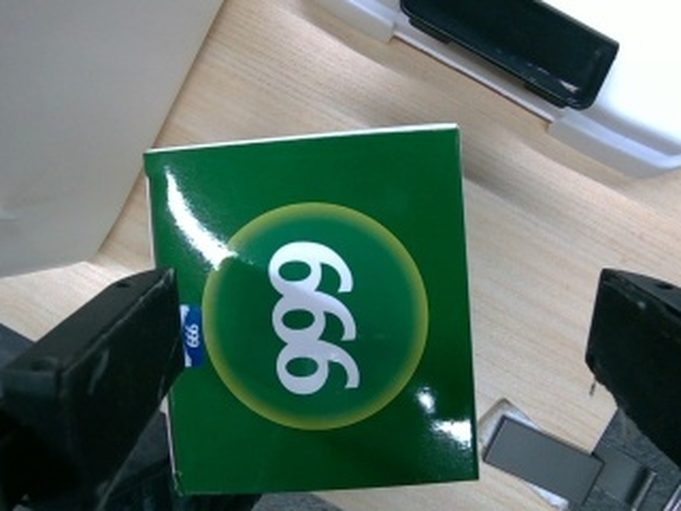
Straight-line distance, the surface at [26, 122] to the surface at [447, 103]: 0.141 m.
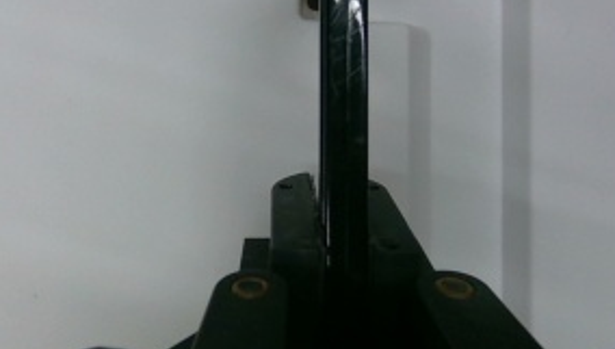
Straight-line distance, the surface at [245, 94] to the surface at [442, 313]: 0.114 m.
